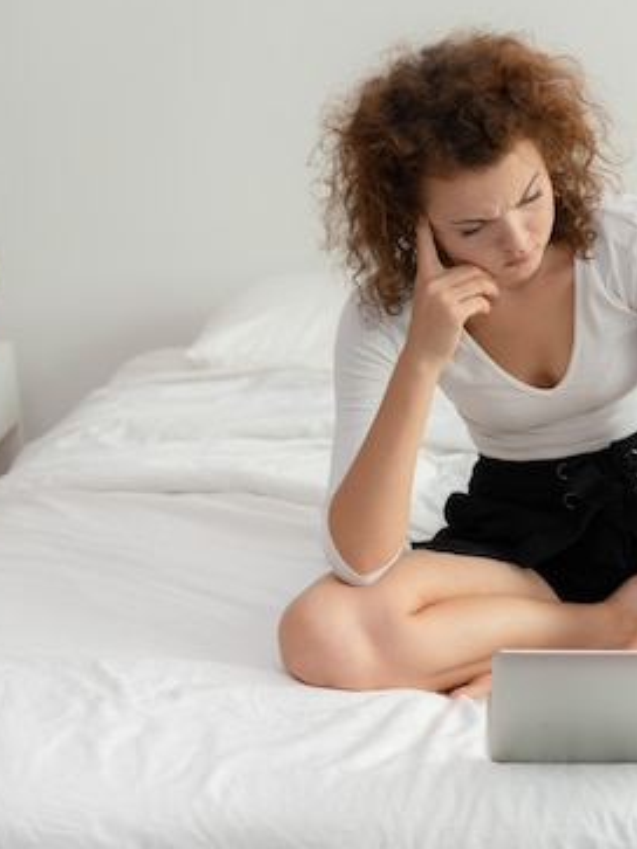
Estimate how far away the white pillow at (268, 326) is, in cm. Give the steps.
Endpoints: (185, 351), (334, 349)
True size ≈ 25.4 cm
Size in pixels = √((334 - 185)² + (351 - 349)²) = 149 px
Focal length ≈ 1560 px
Depth = focal length × true size / size in pixels = 1560 × 25.4 / 149 = 265.9 cm
